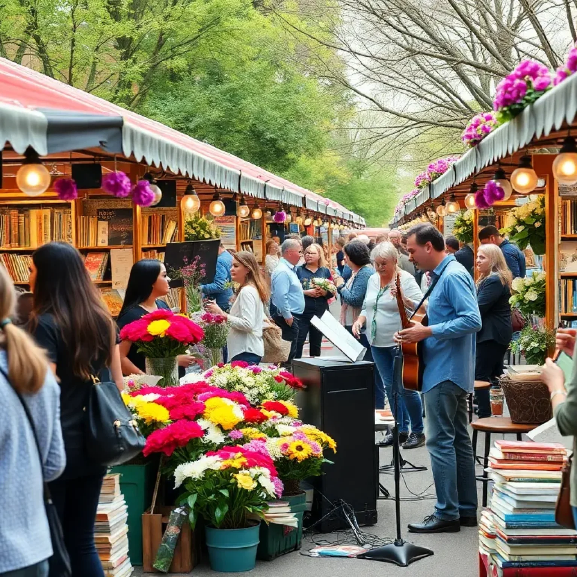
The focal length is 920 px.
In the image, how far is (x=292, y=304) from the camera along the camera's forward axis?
12703 mm

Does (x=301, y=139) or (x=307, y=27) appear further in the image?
(x=301, y=139)

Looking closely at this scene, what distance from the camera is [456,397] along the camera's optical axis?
635 centimetres

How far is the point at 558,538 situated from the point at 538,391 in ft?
5.30

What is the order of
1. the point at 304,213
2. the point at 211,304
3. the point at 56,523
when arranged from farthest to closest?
the point at 304,213
the point at 211,304
the point at 56,523

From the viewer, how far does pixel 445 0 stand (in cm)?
1585

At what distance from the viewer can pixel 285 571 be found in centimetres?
572

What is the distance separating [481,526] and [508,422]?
4.43 feet

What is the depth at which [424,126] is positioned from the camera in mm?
20359

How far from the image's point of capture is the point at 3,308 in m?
2.96

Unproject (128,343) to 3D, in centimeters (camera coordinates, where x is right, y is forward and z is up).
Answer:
(-116, 667, -40)

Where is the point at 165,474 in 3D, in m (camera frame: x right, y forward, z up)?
(-0.79, 5.86, -1.19)

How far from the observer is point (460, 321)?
20.4 ft

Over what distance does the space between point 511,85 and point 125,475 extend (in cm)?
339

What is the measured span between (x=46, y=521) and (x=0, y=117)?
194 centimetres

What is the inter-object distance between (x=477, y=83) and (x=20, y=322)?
18.3 m

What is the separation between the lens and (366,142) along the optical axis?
68.5 feet

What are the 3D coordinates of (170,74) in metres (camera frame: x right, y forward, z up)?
(-3.69, 28.58, 6.68)

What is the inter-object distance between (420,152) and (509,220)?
50.7 feet

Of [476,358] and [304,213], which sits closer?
[476,358]

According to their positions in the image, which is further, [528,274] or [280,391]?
[528,274]

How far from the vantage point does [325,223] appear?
30516mm

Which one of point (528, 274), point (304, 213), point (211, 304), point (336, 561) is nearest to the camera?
point (336, 561)
